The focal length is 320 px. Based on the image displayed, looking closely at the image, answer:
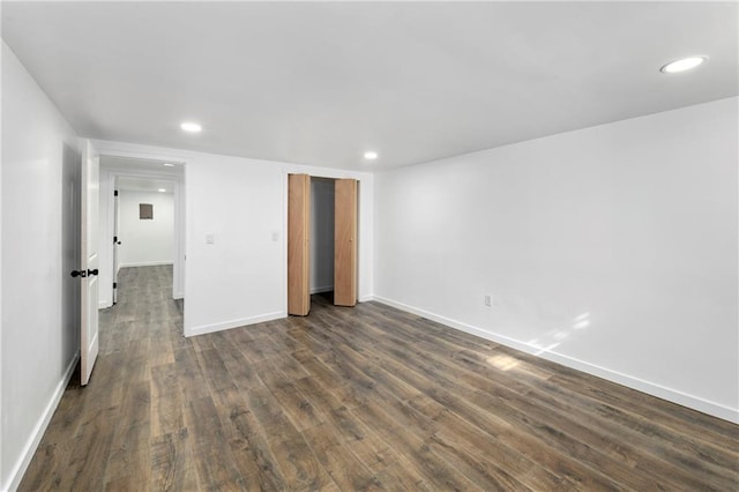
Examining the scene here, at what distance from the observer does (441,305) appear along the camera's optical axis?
14.4 ft

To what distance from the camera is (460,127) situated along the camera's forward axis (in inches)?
113

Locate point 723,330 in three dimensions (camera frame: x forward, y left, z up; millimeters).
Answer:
(2266, -2515, -603)

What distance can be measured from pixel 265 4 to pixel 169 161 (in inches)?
125

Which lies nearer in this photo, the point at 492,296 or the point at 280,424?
the point at 280,424

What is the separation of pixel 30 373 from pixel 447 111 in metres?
3.20

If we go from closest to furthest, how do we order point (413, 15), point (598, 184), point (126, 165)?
point (413, 15) < point (598, 184) < point (126, 165)

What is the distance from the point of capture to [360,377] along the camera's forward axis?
286 centimetres

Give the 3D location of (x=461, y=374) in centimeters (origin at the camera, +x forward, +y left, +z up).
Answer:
(291, -84, -117)

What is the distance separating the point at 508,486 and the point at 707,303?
6.69ft

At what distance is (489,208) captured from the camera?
12.3 feet

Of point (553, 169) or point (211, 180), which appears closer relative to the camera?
point (553, 169)

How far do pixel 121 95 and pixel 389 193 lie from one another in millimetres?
3666

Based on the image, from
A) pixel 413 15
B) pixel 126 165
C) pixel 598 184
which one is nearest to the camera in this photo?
pixel 413 15

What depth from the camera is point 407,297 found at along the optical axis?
4980 mm

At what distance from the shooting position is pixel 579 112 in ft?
8.20

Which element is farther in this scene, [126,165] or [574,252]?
[126,165]

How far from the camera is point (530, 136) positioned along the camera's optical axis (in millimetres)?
3178

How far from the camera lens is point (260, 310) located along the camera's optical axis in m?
4.43

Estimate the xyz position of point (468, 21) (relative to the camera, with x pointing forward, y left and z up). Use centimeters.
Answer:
(137, -42, 96)

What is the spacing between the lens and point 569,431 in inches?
83.5

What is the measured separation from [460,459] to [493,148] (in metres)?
3.09

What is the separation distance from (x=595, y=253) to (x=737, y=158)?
1076 mm
